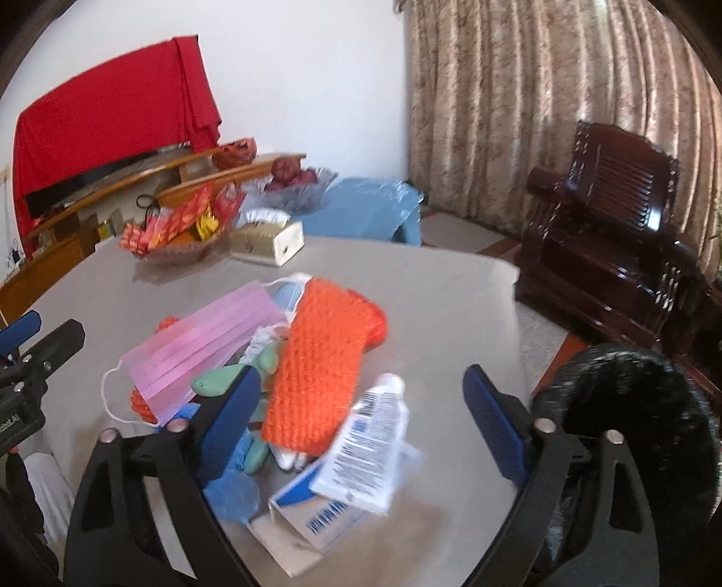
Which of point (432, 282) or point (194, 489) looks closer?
point (194, 489)

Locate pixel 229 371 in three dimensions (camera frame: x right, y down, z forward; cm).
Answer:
(-9.9, 5.6, 18.2)

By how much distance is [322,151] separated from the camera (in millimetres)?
1891

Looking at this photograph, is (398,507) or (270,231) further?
(270,231)

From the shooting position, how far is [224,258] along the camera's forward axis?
0.501m

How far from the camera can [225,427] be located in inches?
2.95

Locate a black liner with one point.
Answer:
[632,416]

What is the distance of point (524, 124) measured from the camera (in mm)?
1370

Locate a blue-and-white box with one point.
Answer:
(312,510)

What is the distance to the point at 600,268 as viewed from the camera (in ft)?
2.528

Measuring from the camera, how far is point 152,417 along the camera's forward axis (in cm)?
18.1

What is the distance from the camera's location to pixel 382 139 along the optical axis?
2149 millimetres

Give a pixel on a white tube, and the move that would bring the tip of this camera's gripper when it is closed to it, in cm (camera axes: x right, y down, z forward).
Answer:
(366,447), offset (0.1, 6.9, 4.3)

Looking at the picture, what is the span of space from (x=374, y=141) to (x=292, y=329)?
7.733 ft

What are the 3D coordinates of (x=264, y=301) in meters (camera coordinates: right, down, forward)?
(-0.104, 0.006, 0.281)

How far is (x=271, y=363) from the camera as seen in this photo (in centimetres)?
18.2

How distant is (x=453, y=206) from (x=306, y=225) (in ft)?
6.082

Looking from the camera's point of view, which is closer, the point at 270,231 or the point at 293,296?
the point at 293,296

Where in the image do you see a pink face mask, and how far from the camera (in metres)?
[203,348], 0.222 metres

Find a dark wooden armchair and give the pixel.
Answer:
(609, 235)

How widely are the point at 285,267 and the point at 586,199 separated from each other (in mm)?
1598

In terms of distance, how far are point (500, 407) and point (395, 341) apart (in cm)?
23.6
